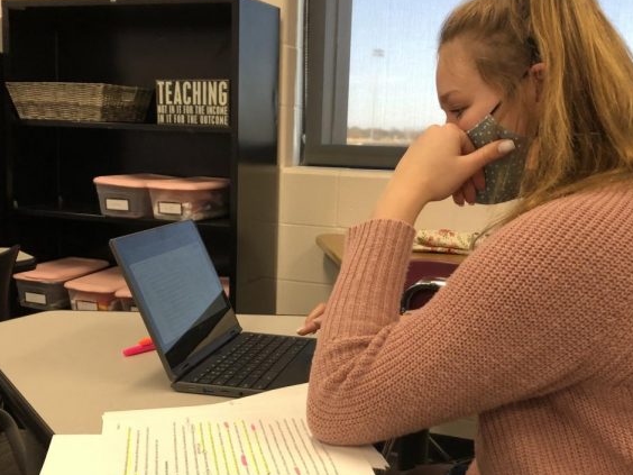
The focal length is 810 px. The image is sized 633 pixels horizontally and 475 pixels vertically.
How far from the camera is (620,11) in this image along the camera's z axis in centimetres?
265

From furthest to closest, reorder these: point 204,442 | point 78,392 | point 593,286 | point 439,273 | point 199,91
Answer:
1. point 199,91
2. point 439,273
3. point 78,392
4. point 204,442
5. point 593,286

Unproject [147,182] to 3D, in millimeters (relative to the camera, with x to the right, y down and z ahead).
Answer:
(-568, -184, 2738)

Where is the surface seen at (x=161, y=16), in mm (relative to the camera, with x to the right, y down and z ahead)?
(-564, -800, 2983)

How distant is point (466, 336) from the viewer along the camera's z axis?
82 cm

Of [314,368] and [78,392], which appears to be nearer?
[314,368]

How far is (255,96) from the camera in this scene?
272 centimetres

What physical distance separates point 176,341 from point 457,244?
1305mm

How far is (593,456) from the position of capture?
843 millimetres

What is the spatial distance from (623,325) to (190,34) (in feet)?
8.11

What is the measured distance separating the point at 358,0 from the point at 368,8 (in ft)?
0.16

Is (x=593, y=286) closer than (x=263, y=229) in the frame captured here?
Yes

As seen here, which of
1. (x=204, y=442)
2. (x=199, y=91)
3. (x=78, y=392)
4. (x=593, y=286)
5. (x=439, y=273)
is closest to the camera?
(x=593, y=286)

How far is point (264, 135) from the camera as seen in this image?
282 centimetres

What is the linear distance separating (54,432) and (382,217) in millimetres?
492

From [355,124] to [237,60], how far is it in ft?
2.05

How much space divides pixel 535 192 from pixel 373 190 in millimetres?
1888

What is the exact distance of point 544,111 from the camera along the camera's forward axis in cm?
95

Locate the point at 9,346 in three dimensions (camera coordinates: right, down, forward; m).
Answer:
(-0.52, 0.18, 1.35)

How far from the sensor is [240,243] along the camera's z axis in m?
2.69

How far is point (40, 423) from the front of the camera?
103 cm

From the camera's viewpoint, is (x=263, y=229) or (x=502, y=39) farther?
(x=263, y=229)

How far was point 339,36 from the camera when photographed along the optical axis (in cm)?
301
